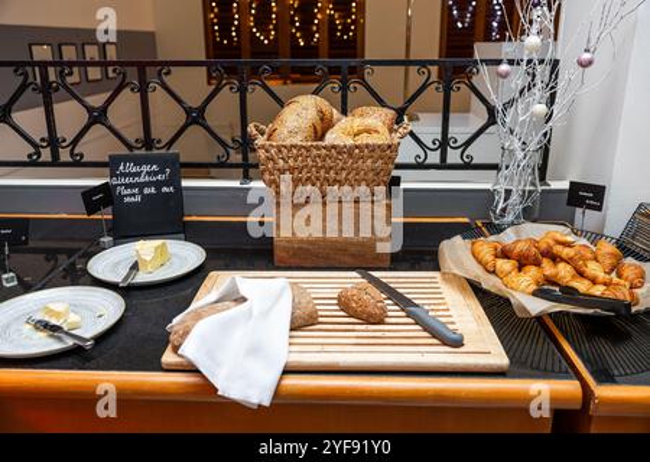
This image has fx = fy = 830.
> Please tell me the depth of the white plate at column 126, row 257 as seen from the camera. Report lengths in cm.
207
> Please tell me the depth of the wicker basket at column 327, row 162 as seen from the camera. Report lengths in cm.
196
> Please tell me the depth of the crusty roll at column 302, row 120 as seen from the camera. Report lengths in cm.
205
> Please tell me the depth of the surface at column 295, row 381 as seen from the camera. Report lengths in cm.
158
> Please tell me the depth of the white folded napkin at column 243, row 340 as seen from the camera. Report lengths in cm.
160
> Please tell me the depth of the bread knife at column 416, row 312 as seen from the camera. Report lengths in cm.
174
